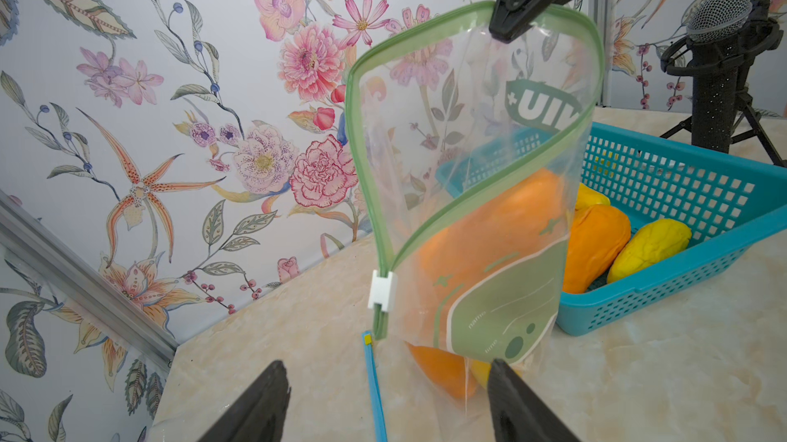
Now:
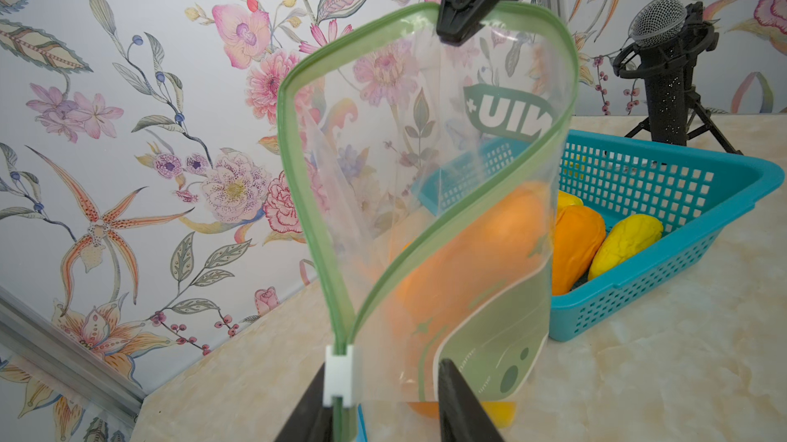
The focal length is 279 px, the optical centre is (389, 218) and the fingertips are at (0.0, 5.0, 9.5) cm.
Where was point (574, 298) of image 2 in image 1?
[593, 297]
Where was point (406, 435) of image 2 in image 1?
[418, 405]
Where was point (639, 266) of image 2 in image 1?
[663, 273]
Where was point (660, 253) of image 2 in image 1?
[686, 262]
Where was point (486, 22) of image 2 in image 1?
[535, 23]
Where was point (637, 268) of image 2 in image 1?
[660, 275]
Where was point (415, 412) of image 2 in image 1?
[427, 379]
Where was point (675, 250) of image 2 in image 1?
[702, 260]
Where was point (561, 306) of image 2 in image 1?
[579, 304]
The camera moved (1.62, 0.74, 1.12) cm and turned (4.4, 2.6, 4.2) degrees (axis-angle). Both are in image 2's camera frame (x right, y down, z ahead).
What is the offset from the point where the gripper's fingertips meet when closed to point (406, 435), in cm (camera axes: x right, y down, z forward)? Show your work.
Match in image 1: (418, 405)
Lens distortion: small, but non-square pixels can throw off triangulation
Estimated depth ≈ 28.7 cm
Right of the camera ≈ 1.8 cm
Down from the camera ≈ 20.9 cm
Offset = (right, down, depth) - fingertips = (1.8, 20.9, 28.7) - (0.0, 5.0, 9.5) = (1.8, 15.9, 19.2) cm
Would closing now pinch that exact spot? no
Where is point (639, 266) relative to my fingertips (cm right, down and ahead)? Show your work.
Match in image 1: (663, 273)
Lens distortion: small
Without the rotation = (663, 273) rotated by (-4.4, -2.6, -4.2) degrees = (647, 273)
Disparity in x = 647 - 639 = 8 px, too small to triangulate
Estimated depth ≈ 22.0 cm
Right of the camera ≈ 19.8 cm
Down from the camera ≈ 3.6 cm
Offset = (right, down, depth) - fingertips = (19.8, 3.6, 22.0) - (0.0, 5.0, 9.5) = (19.8, -1.4, 12.5) cm
Would closing now pinch that exact spot? no
